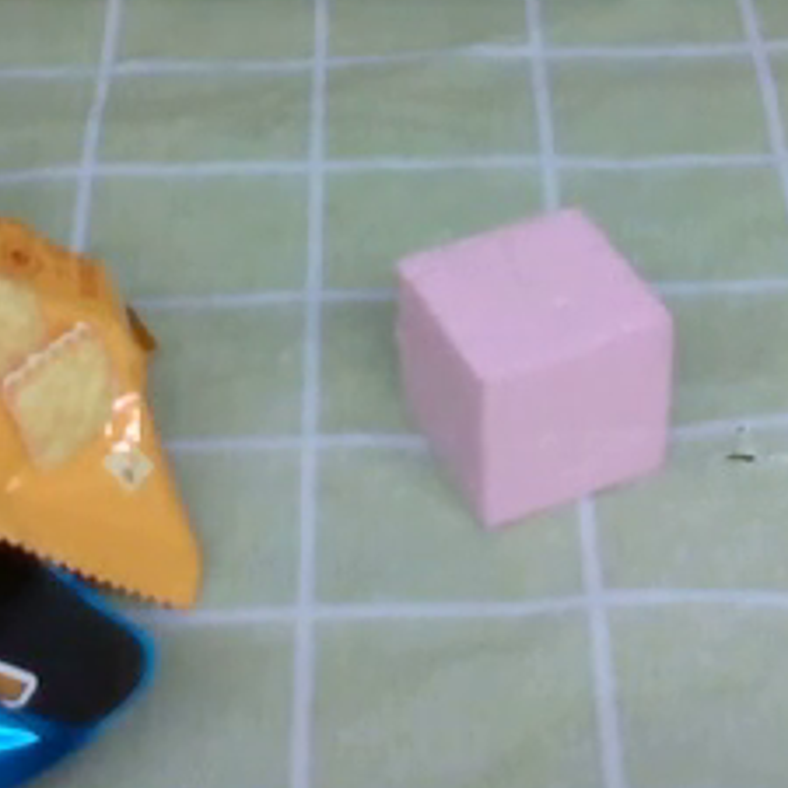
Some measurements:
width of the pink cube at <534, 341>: 4.8 centimetres
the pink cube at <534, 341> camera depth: 34.6 centimetres
